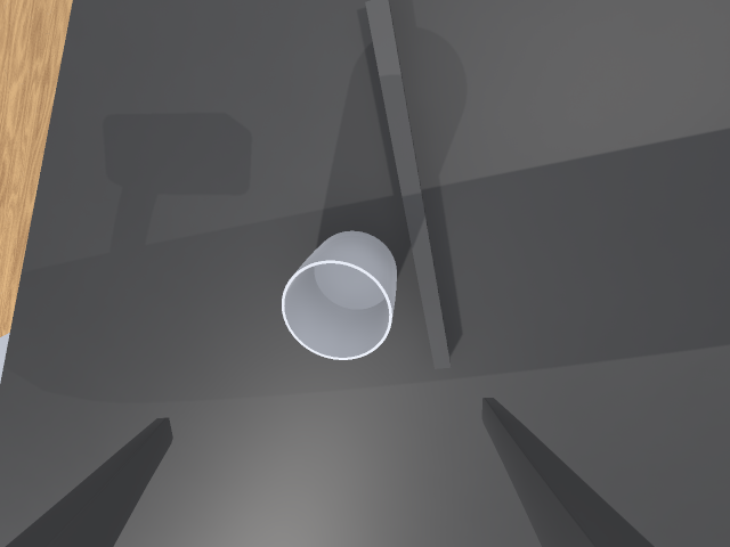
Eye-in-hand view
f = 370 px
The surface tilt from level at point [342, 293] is 0 deg.
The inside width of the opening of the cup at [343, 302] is 0.056 m.
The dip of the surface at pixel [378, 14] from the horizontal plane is 0 deg.
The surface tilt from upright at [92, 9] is 90 deg.
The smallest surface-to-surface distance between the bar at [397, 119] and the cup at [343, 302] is 0.012 m.
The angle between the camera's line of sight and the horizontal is 65 deg.
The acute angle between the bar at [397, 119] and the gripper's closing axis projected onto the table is 79 deg.
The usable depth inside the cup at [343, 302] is 0.053 m.
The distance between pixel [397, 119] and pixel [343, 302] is 0.120 m.
